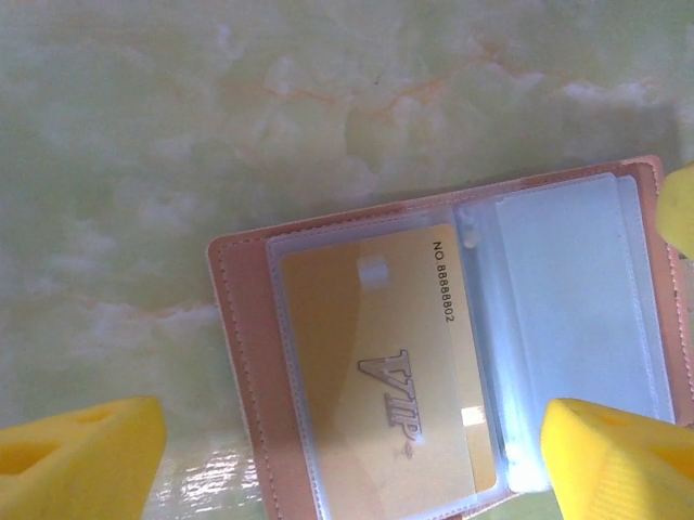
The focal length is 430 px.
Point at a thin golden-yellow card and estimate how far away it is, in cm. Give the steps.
Pixel: (386, 360)
Opposite edges: (303, 391), (477, 362)
Size in the image = √((477 - 303)² + (391 - 362)²) = 176 px
Actual size ≈ 5.5 cm
Depth = focal length · actual size / size in the image = 430 · 5.5 / 176 = 13.4 cm
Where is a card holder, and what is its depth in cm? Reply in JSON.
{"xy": [388, 411], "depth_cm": 13.1}
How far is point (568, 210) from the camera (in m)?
0.144
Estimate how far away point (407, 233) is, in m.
0.130
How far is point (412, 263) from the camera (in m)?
0.129
